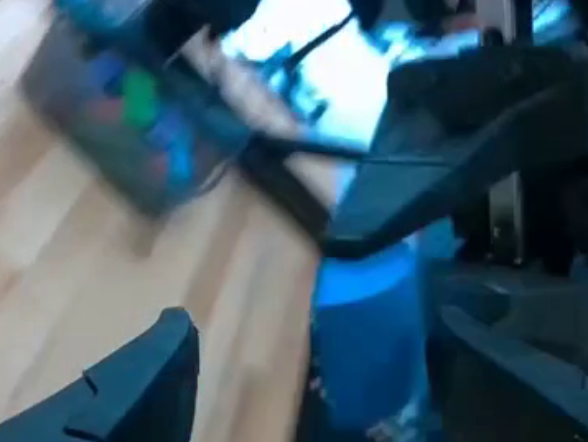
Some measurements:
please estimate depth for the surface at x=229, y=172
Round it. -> It's about 67 centimeters away.
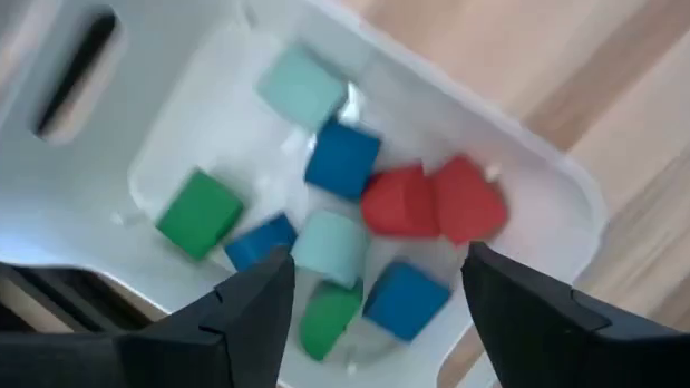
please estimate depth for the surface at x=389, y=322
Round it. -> It's about 18 centimeters away.
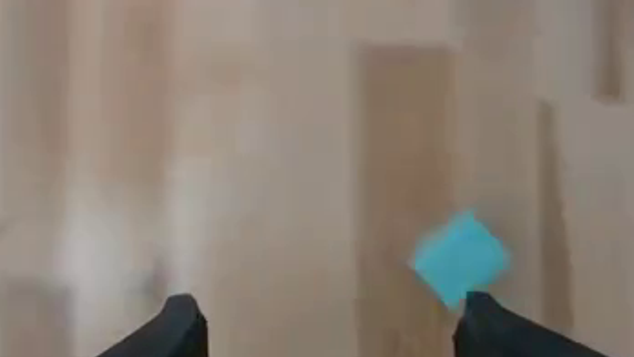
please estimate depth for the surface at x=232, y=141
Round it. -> It's about 28 centimeters away.
